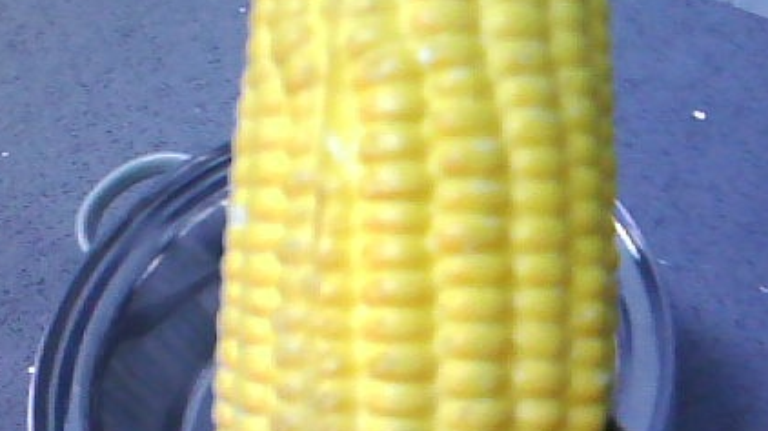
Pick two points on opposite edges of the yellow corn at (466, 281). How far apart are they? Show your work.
Physical size ≈ 4.6 cm
Edges: (222, 281), (616, 281)
Size in the image = 616 - 222 = 394 px
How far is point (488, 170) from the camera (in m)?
0.10
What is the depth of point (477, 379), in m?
0.09
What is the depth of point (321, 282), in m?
0.09
